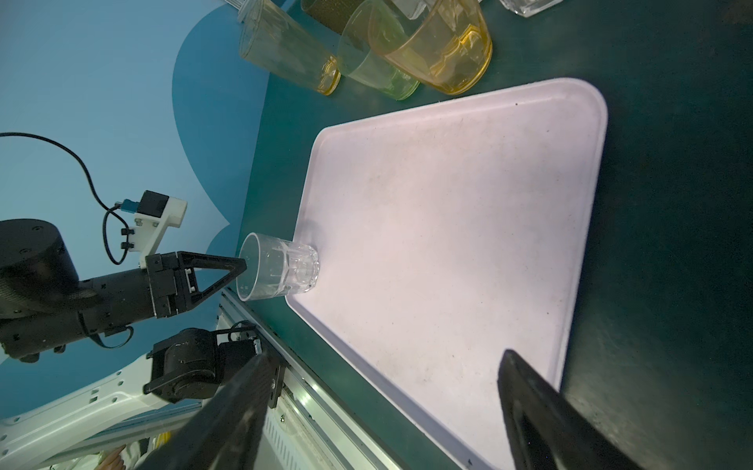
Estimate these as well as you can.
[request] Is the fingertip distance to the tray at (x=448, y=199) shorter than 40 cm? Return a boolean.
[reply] True
